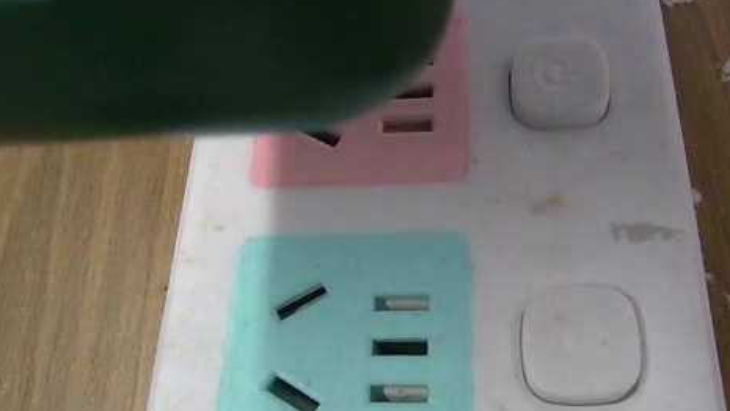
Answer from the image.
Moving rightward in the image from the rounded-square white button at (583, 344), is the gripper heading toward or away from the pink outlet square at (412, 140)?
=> away from
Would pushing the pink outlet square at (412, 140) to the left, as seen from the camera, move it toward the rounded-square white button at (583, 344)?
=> no
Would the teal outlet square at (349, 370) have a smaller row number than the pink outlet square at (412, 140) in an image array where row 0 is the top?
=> no
